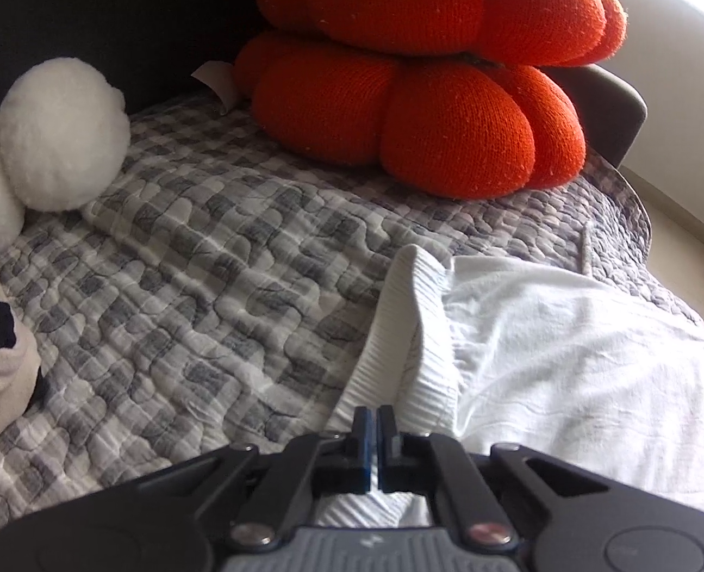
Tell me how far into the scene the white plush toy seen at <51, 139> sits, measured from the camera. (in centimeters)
17.9 cm.

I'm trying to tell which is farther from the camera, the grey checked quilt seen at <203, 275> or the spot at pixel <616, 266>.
The spot at pixel <616, 266>.

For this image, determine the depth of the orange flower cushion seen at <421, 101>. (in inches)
10.6 in.

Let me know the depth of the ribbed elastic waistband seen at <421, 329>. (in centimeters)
18.1 cm.

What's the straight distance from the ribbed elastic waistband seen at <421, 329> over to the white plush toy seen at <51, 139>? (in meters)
0.234 m.

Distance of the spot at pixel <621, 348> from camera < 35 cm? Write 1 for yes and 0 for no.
1

